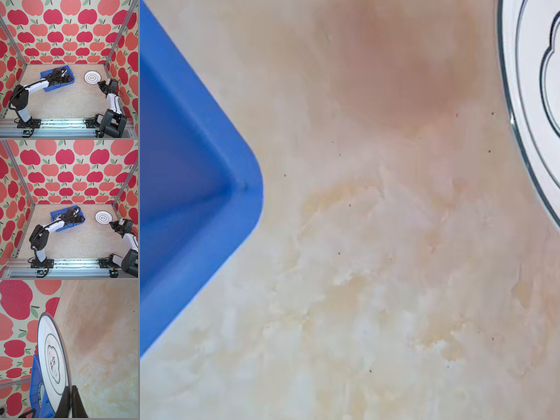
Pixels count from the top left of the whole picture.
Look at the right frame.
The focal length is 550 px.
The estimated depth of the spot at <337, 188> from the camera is 32.8 centimetres.
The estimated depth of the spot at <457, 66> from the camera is 44.6 centimetres.
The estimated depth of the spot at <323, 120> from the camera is 32.9 centimetres.
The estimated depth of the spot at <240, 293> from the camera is 27.1 centimetres.
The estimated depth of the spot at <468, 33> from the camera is 46.9 centimetres.
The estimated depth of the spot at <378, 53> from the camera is 37.8 centimetres.
